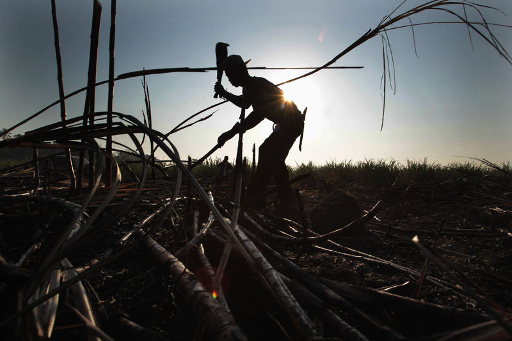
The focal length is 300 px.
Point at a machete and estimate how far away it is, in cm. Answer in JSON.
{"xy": [219, 59], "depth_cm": 264.0}
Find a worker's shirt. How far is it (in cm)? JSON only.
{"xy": [269, 101], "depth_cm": 249.1}
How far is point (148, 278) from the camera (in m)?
1.147
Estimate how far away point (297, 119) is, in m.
2.605
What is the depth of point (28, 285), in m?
0.826
